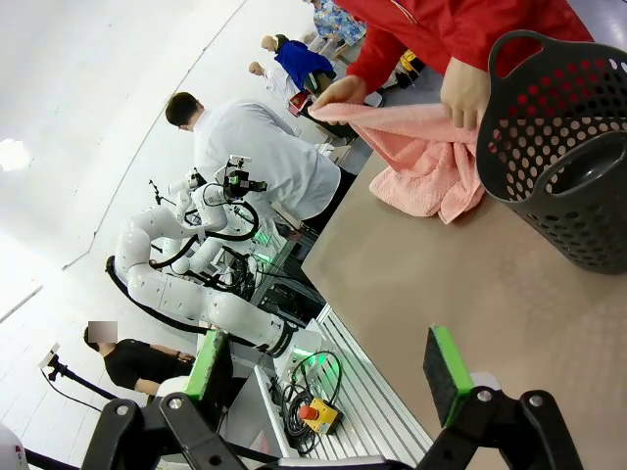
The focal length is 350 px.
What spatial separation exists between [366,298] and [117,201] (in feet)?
10.867

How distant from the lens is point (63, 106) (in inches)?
109.84

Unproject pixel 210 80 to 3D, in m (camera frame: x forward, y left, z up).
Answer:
(3.257, 1.070, 1.642)

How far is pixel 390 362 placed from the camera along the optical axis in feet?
2.093

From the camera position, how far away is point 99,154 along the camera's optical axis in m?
3.086

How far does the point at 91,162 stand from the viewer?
3.076m

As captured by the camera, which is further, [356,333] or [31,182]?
[31,182]

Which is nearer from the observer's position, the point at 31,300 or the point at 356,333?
the point at 356,333

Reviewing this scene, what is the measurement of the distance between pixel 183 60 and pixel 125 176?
1.333 metres

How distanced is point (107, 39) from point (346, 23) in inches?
96.23

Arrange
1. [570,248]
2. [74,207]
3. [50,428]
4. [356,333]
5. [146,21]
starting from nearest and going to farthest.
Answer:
[570,248]
[356,333]
[50,428]
[146,21]
[74,207]

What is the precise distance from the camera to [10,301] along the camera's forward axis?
78.46 inches

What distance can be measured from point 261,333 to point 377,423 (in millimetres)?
438

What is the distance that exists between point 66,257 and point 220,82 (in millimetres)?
2400

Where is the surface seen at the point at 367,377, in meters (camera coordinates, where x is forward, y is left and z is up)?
(0.876, -0.138, -0.356)

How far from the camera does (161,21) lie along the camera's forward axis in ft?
9.472

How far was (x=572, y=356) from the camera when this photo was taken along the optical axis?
1.125 ft

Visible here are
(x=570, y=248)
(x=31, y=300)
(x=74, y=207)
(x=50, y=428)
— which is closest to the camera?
(x=570, y=248)

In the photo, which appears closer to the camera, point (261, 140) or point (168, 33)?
point (261, 140)

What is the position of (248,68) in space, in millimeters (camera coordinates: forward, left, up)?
(3335, 691, 1802)

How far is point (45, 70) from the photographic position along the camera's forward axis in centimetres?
258.0

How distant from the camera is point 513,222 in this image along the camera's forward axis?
0.546 meters

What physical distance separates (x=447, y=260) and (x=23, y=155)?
4.054 m
